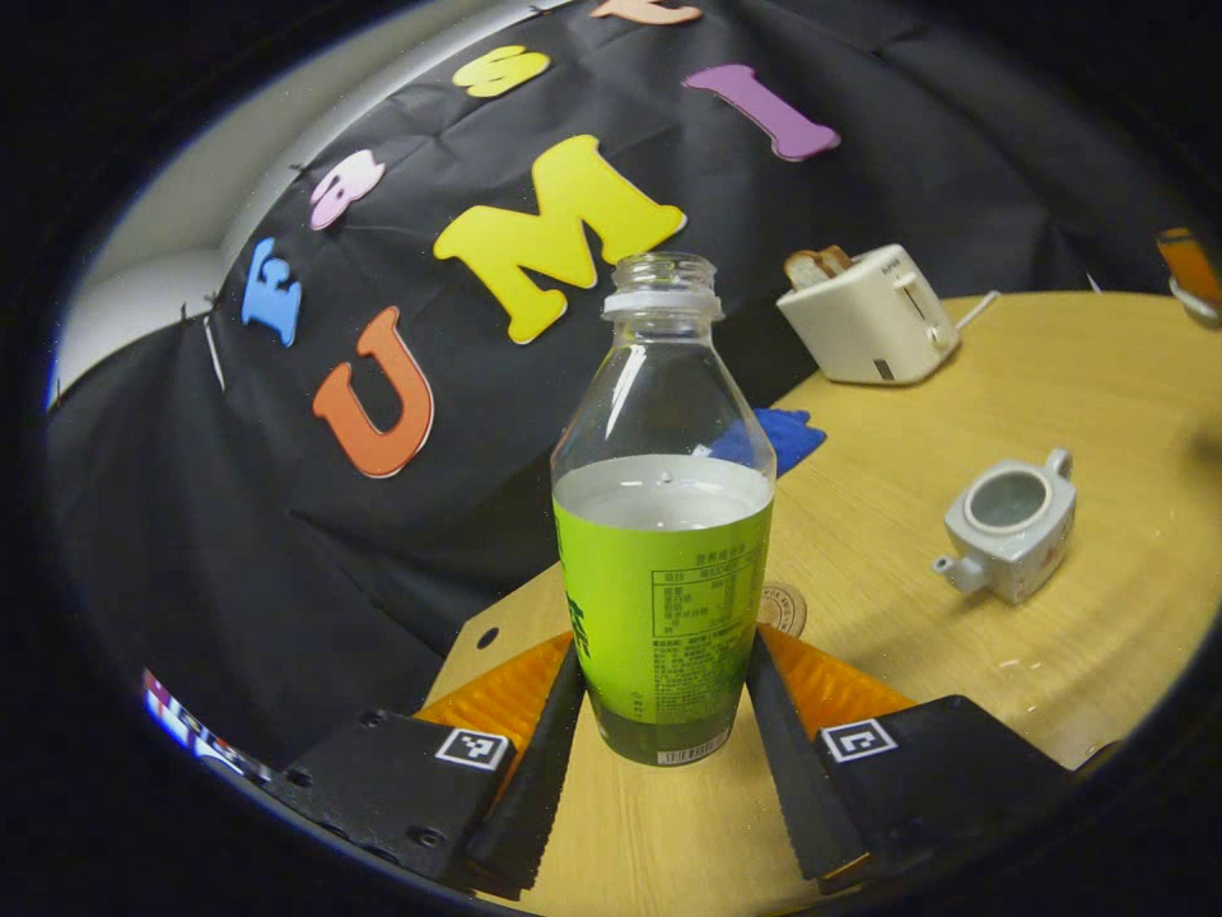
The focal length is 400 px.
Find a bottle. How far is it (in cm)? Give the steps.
Pixel: (661, 460)
Edges: (554, 508), (770, 508)
Span in the image = 770 − 554 = 216 px
Real span ≈ 5.1 cm
Distance = focal length × real span / span in the image = 400 × 5.1 / 216 = 9.4 cm
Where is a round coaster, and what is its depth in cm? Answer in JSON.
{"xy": [779, 596], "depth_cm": 28.5}
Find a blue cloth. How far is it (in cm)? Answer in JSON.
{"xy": [796, 437], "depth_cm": 47.7}
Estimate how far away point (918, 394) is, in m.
0.392
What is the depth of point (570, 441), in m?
0.097
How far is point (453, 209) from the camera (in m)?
0.465
